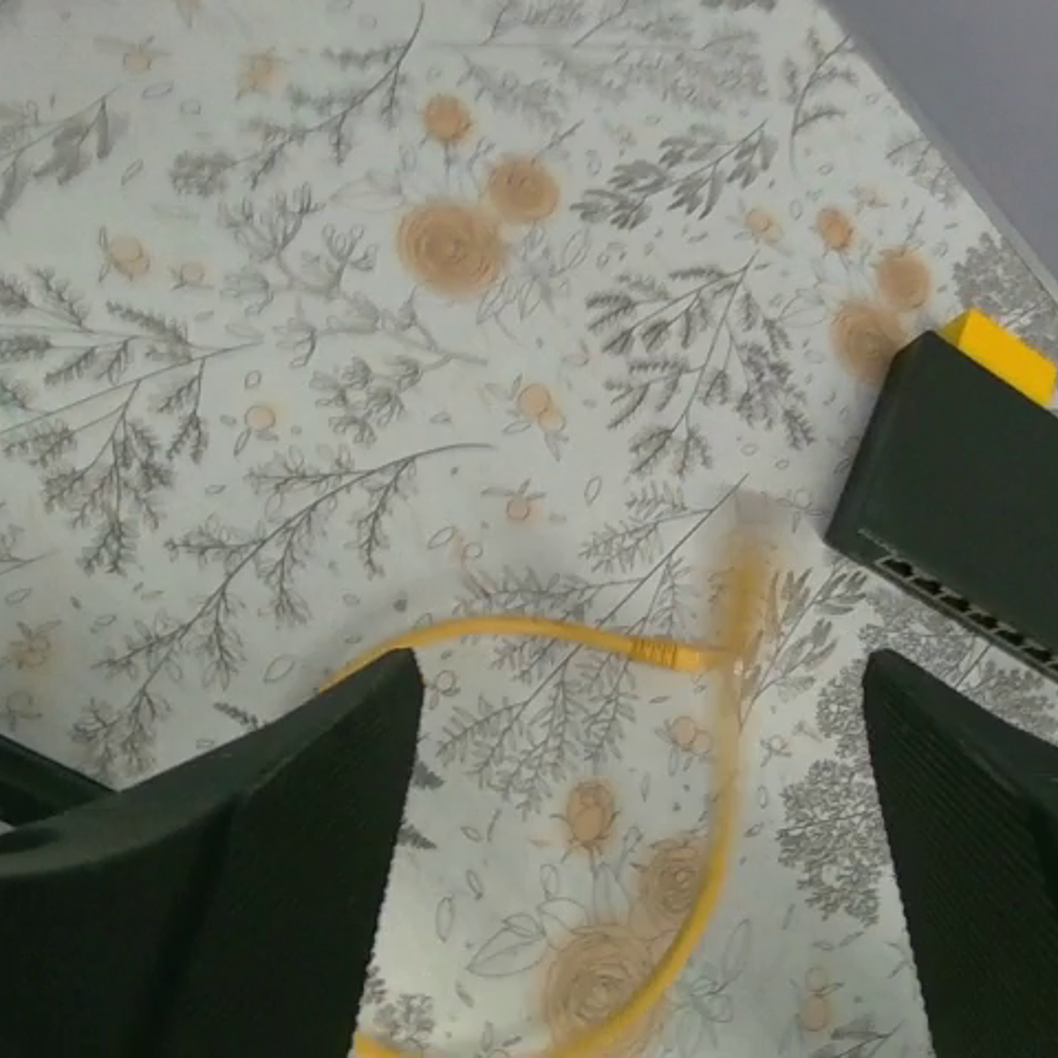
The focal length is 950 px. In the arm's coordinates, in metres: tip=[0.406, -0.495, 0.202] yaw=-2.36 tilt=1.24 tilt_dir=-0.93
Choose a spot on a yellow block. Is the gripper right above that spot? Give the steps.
Yellow block: pixel (981, 340)
Spot straight below the gripper: (444, 768)
Error right in the image ≈ 0.209 m
Error up in the image ≈ 0.186 m
Image right, in the arm's axes = (cos(yaw), sin(yaw)) = (cos(-2.36), sin(-2.36)) = (-0.710, -0.704)
Image up, in the arm's axes = (-sin(yaw), cos(yaw)) = (0.704, -0.710)
Move = error right · image right + error up · image up = 0.209 · (-0.710, -0.704) + 0.186 · (0.704, -0.710) = (-0.017, -0.279) m
Target = tip + move = (0.406, -0.495) + (-0.017, -0.279) = (0.389, -0.774) m
Length of the move = √((-0.017)² + (-0.279)²) = 0.280 m
Lined up (within 0.02 m)? 0.280 ≥ 0.02, so no
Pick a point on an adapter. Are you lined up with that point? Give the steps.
Adapter: pixel (995, 512)
Spot straight below the gripper: (444, 768)
Error right in the image ≈ 0.207 m
Error up in the image ≈ 0.108 m
Image right, in the arm's axes = (cos(yaw), sin(yaw)) = (cos(-2.36), sin(-2.36)) = (-0.710, -0.704)
Image up, in the arm's axes = (-sin(yaw), cos(yaw)) = (0.704, -0.710)
Move = error right · image right + error up · image up = 0.207 · (-0.710, -0.704) + 0.108 · (0.704, -0.710) = (-0.071, -0.222) m
Target = tip + move = (0.406, -0.495) + (-0.071, -0.222) = (0.335, -0.717) m
Length of the move = √((-0.071)² + (-0.222)²) = 0.233 m
Lined up (within 0.02 m)? 0.233 ≥ 0.02, so no
